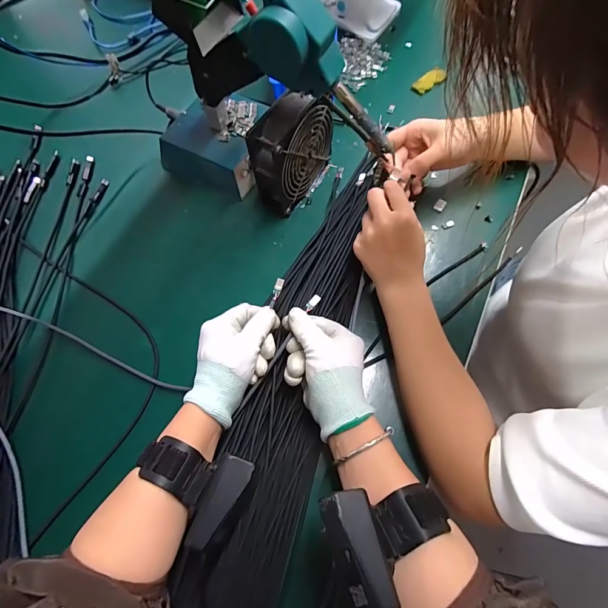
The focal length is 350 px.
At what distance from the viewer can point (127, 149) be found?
0.530m

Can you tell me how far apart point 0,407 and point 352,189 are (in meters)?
0.476

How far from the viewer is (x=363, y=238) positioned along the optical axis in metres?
0.367

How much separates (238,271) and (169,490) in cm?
26.5

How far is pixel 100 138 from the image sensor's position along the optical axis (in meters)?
0.537

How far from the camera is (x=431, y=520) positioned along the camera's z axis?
0.796 feet

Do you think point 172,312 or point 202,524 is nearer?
point 202,524

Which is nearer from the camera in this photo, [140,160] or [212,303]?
[212,303]

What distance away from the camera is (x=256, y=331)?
13.40 inches

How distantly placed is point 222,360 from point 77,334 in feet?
0.743

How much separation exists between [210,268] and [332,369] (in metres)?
0.232

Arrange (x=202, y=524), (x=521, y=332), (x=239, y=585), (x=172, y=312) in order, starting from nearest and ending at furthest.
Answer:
(x=202, y=524) → (x=239, y=585) → (x=521, y=332) → (x=172, y=312)

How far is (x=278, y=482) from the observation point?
0.344 m

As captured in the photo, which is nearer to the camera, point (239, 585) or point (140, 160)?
point (239, 585)

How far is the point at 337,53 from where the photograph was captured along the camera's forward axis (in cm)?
33.6

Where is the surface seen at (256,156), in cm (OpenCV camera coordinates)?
(-5.5, -17.1, 40.9)

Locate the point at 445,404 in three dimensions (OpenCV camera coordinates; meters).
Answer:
(0.129, 0.092, 0.323)

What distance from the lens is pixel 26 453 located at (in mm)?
370

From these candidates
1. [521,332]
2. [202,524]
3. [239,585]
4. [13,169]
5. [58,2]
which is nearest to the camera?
[202,524]

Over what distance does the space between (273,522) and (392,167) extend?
0.397 metres

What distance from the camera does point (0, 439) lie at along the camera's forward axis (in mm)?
368

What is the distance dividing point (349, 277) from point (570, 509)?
27.5 centimetres

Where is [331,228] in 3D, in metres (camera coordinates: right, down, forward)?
(0.034, -0.093, 0.433)
